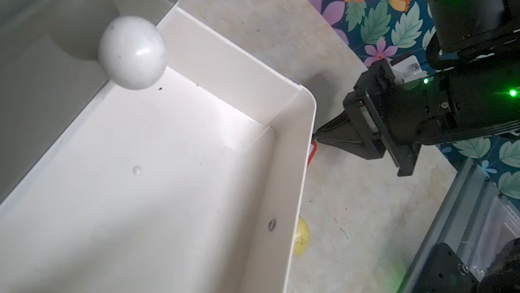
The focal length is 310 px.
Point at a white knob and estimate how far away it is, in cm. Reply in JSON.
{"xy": [132, 43], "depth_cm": 12.6}
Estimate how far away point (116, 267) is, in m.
0.179
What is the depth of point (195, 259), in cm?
20.5
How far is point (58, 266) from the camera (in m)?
0.167
